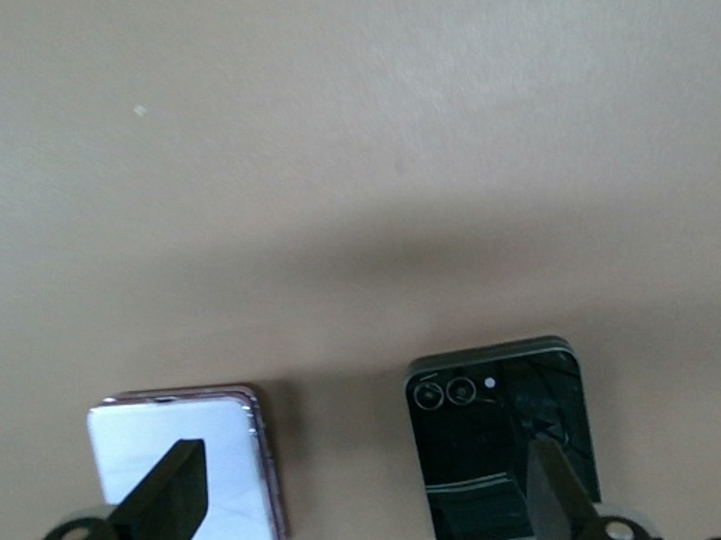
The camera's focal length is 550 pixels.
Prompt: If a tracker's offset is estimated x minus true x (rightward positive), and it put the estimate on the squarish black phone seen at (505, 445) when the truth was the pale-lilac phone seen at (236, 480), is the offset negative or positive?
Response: positive

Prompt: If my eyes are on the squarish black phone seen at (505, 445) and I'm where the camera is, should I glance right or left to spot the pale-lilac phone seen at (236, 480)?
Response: left

